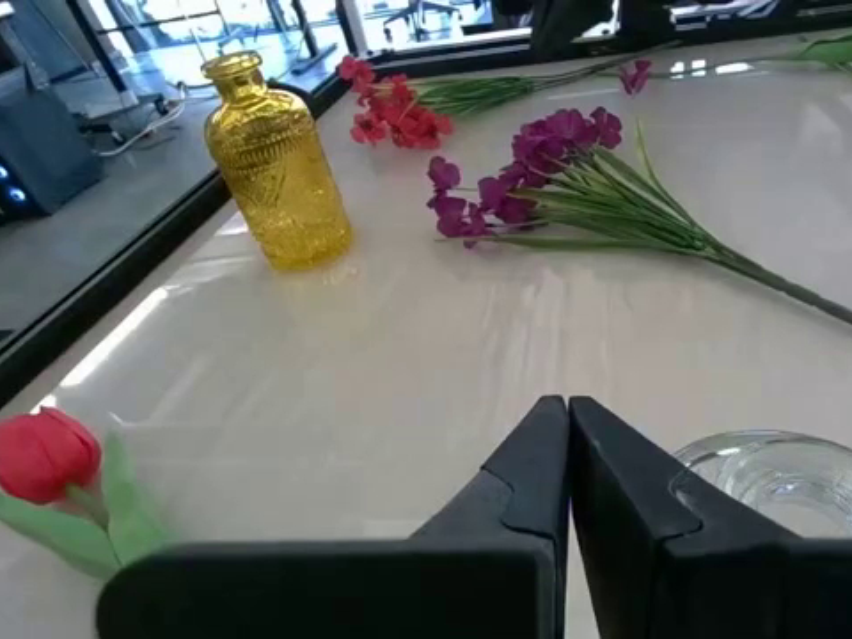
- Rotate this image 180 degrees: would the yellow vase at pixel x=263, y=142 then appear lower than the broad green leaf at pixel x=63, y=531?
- yes
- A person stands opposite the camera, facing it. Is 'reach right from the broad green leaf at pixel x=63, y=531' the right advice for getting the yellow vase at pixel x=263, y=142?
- no
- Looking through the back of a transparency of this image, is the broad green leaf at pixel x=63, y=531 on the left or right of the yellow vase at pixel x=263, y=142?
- right
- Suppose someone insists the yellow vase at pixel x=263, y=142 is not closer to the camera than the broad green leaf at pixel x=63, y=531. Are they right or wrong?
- right
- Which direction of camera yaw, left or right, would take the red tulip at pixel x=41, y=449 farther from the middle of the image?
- right
